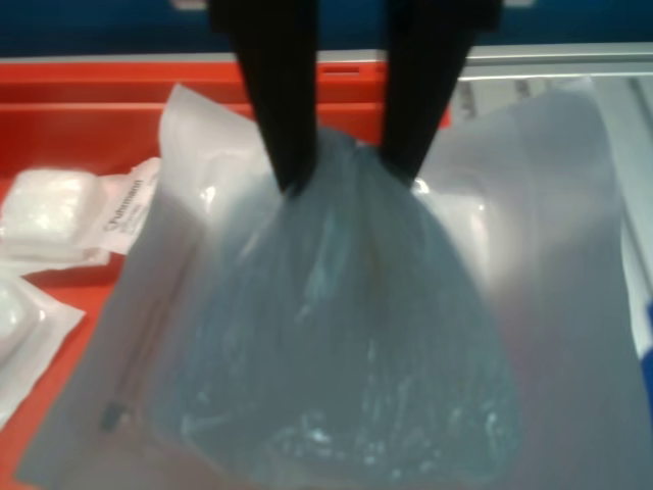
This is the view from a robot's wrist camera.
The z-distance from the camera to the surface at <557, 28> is 53 cm.
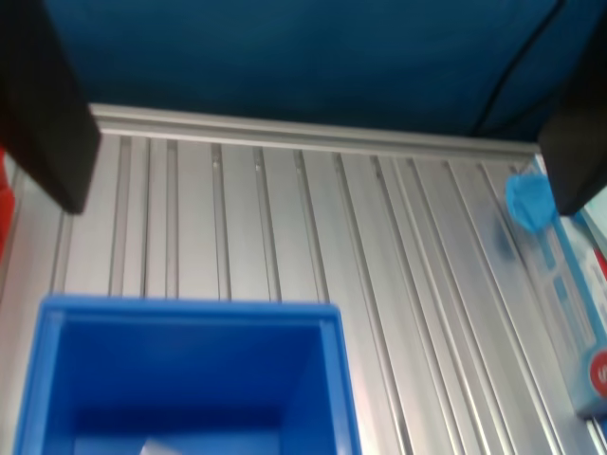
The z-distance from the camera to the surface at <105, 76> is 59 cm.
